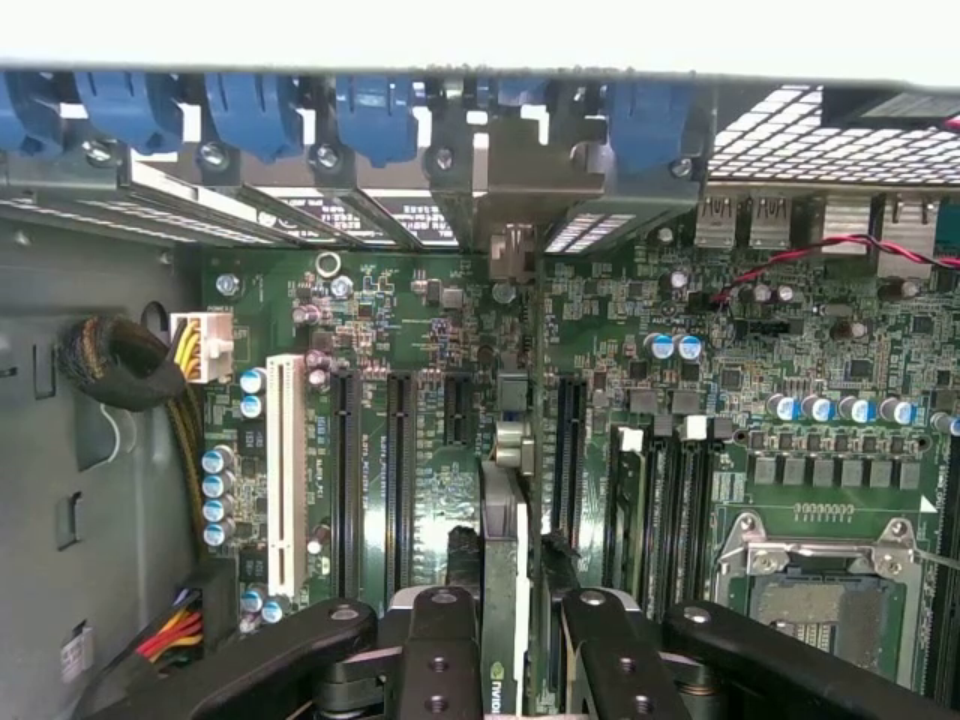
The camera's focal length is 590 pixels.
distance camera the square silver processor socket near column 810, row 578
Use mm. Maybe 216 mm.
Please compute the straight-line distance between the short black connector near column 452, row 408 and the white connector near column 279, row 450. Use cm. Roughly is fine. approx 6 cm
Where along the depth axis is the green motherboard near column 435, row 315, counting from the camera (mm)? Roughly 213 mm from the viewpoint.
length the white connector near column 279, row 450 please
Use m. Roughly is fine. I'd put the white connector near column 279, row 450 at 0.09 m.
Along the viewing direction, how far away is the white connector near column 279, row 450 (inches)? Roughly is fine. 8 in or so.
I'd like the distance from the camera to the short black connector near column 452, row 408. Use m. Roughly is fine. About 0.21 m.
